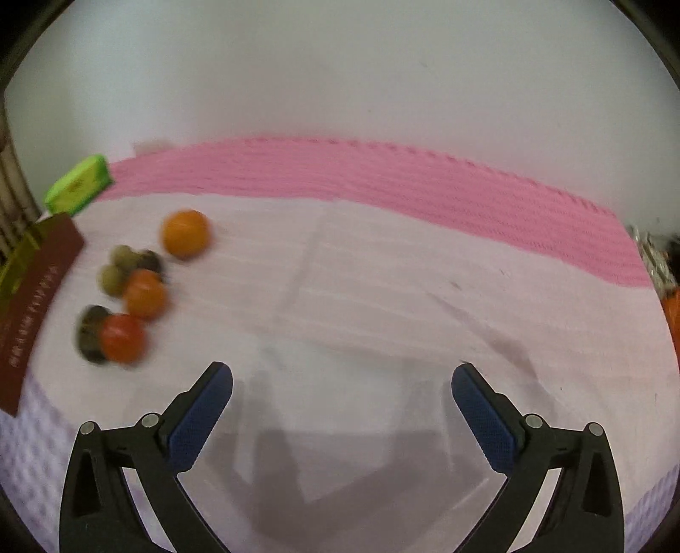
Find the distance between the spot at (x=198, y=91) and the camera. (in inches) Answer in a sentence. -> From the viewpoint of this photo, the spot at (x=198, y=91) is 10.4 inches away.
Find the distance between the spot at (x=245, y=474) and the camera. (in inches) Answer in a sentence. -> From the viewpoint of this photo, the spot at (x=245, y=474) is 3.8 inches away.
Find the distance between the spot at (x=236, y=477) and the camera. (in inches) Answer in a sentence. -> From the viewpoint of this photo, the spot at (x=236, y=477) is 3.7 inches away.
